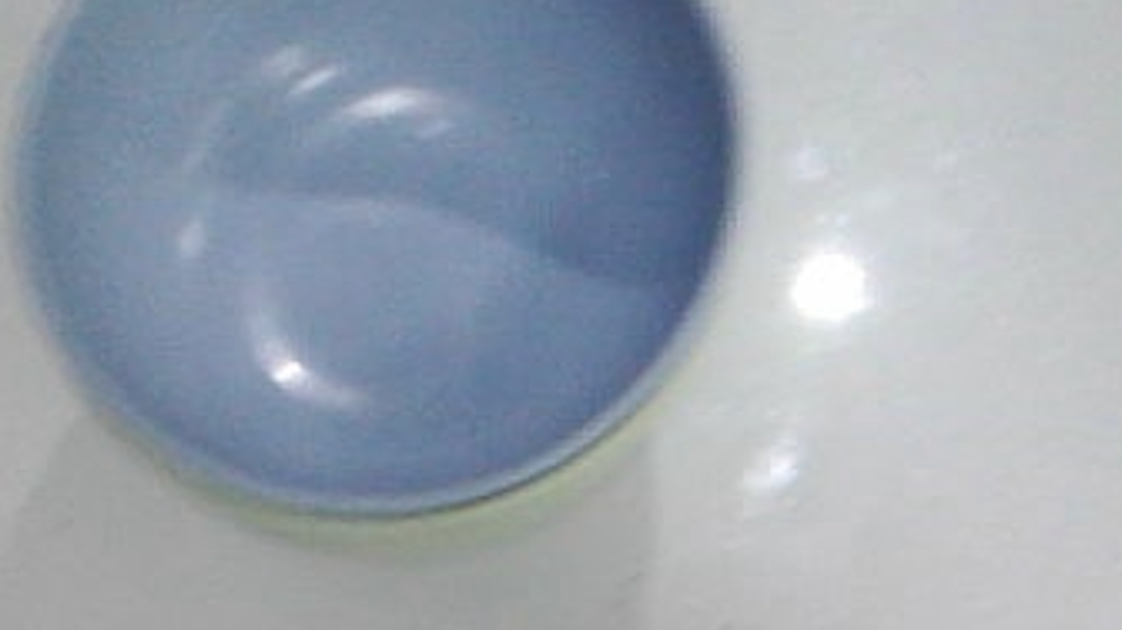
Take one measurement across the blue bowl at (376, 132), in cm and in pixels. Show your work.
Real size ≈ 13.0 cm
Edges: (46, 53), (700, 281)
Apparent size = √((700 - 46)² + (281 - 53)²) = 693 px
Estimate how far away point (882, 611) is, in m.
0.352
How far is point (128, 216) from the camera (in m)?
0.332
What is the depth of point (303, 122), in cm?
36.0
